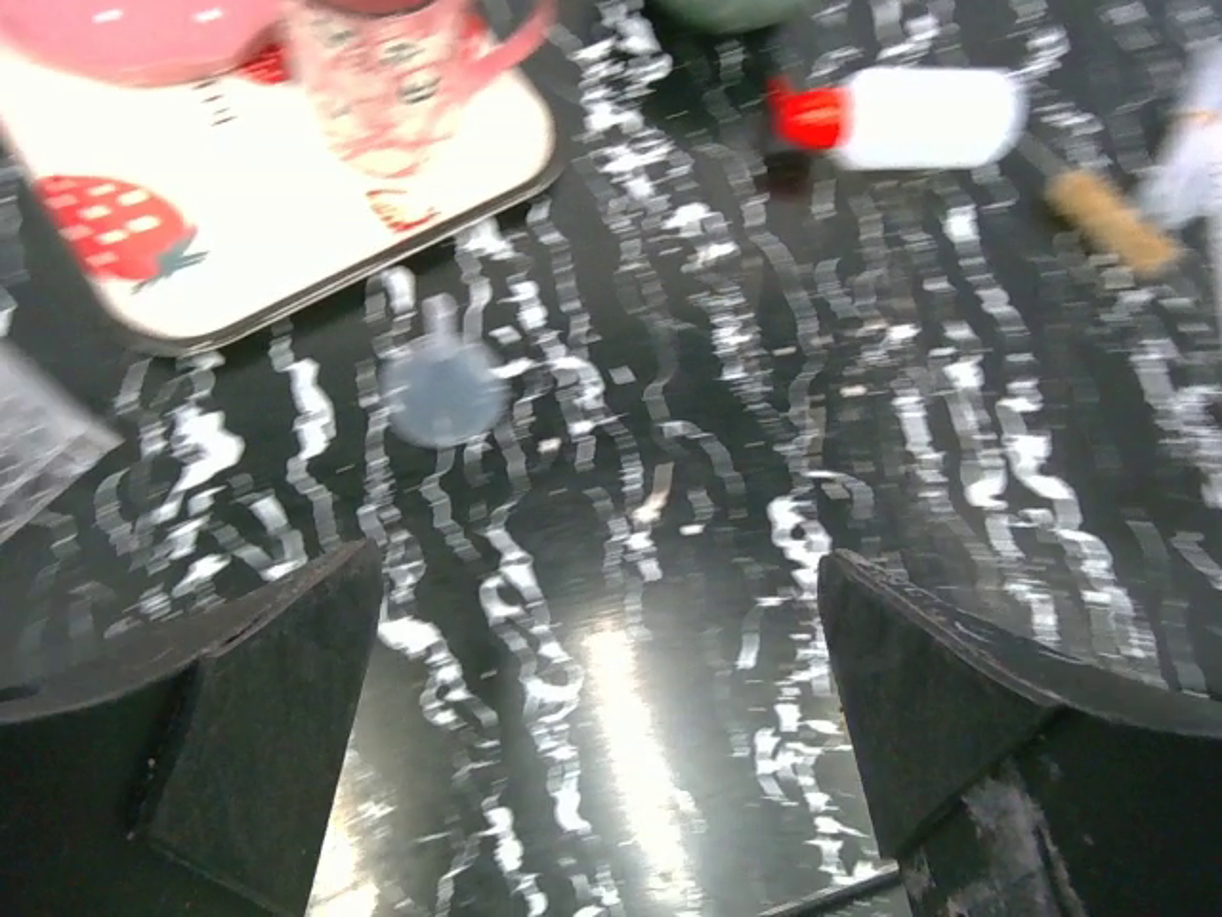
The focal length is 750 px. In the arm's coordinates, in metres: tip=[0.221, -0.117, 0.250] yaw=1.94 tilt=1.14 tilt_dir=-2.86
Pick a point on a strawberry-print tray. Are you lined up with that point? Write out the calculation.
Strawberry-print tray: at (230, 249)
Where the gripper would land if it went straight down: (517, 626)
Offset right in the picture ≈ -0.161 m
Offset up in the picture ≈ 0.193 m
Picture right, in the arm's axes = (cos(yaw), sin(yaw)) = (cos(1.94), sin(1.94)) = (-0.361, 0.933)
Picture up, in the arm's axes = (-sin(yaw), cos(yaw)) = (-0.933, -0.361)
Move = offset right * picture right + offset up * picture up = -0.161 * (-0.361, 0.933) + 0.193 * (-0.933, -0.361) = (-0.122, -0.220) m
New position = tip + move = (0.221, -0.117) + (-0.122, -0.220) = (0.099, -0.337) m
Length of the move = sqrt((-0.122)^2 + (-0.220)^2) = 0.252 m
Lined up (within 0.02 m)? 0.252 >= 0.02, so no
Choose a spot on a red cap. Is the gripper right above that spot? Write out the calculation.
Red cap: at (814, 119)
Where the gripper would land if it went straight down: (517, 626)
Offset right in the picture ≈ 0.162 m
Offset up in the picture ≈ 0.301 m
Picture right, in the arm's axes = (cos(yaw), sin(yaw)) = (cos(1.94), sin(1.94)) = (-0.361, 0.933)
Picture up, in the arm's axes = (-sin(yaw), cos(yaw)) = (-0.933, -0.361)
Move = offset right * picture right + offset up * picture up = 0.162 * (-0.361, 0.933) + 0.301 * (-0.933, -0.361) = (-0.339, 0.042) m
New position = tip + move = (0.221, -0.117) + (-0.339, 0.042) = (-0.118, -0.075) m
Length of the move = sqrt((-0.339)^2 + 0.042^2) = 0.342 m
Lined up (within 0.02 m)? 0.342 >= 0.02, so no
